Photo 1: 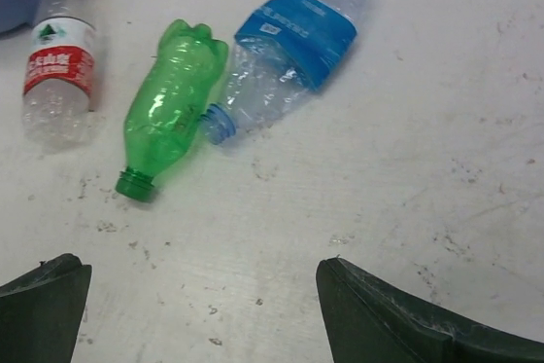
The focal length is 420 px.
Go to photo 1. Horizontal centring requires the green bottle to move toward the right.
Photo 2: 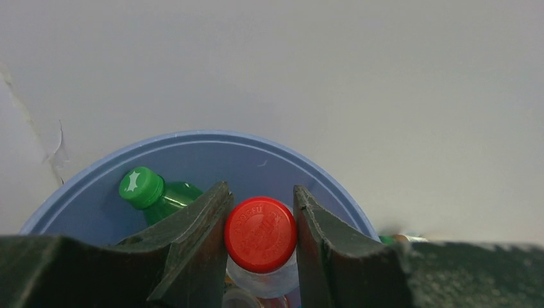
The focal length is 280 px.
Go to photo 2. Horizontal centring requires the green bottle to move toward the right.
